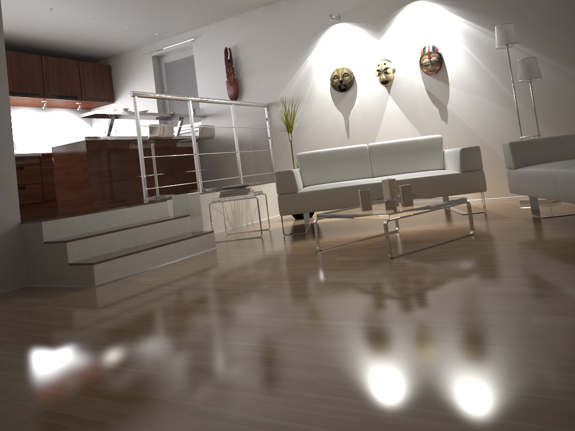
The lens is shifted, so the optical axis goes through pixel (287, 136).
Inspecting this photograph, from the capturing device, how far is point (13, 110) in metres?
7.29

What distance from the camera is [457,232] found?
11.2ft

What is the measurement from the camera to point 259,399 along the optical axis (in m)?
1.27

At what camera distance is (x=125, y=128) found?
26.3ft

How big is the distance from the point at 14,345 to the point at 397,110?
4529mm

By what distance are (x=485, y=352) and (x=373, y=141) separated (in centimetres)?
453

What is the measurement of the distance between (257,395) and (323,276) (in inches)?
51.7

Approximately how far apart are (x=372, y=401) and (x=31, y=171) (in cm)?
669

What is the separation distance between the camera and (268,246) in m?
3.87

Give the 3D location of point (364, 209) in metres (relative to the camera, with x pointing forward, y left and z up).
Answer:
(3.19, -0.50, -0.47)

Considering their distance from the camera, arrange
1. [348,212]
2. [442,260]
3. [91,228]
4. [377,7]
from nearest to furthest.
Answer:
[442,260] < [348,212] < [91,228] < [377,7]

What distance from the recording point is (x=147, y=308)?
238 cm

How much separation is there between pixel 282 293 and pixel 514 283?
1015mm

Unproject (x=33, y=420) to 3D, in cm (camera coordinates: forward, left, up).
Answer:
(132, 68, -76)

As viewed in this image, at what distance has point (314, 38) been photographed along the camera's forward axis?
246 inches

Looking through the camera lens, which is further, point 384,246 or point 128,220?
point 128,220

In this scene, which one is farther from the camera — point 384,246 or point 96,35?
point 96,35

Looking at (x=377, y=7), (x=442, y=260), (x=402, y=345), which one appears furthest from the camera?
(x=377, y=7)

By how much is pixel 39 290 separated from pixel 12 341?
1206 millimetres

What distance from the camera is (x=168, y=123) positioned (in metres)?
7.72

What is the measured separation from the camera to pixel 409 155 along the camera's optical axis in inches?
189

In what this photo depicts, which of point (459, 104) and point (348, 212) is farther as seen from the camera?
point (459, 104)

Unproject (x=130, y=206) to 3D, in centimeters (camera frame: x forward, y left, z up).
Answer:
(407, 130, -57)
